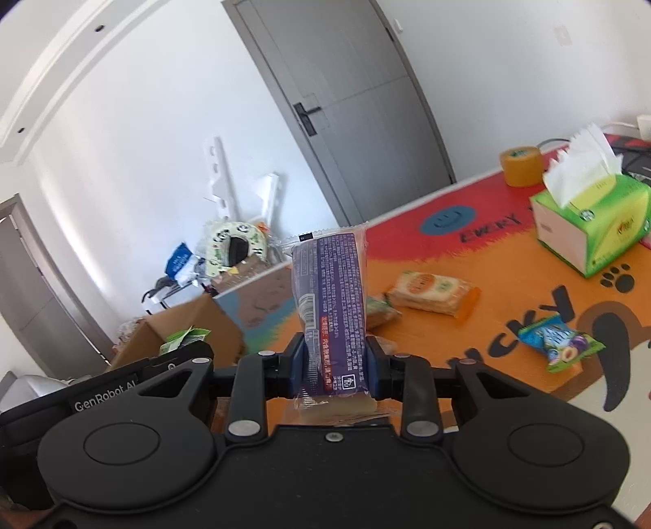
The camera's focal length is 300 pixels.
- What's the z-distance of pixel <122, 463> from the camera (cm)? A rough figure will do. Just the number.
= 4
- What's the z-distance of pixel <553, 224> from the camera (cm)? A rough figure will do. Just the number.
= 25
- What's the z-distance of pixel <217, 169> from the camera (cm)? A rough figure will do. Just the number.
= 173
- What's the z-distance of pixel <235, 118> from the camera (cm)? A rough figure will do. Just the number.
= 165
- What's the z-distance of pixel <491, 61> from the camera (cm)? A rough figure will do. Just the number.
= 79
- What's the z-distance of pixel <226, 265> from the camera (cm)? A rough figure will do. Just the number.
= 174
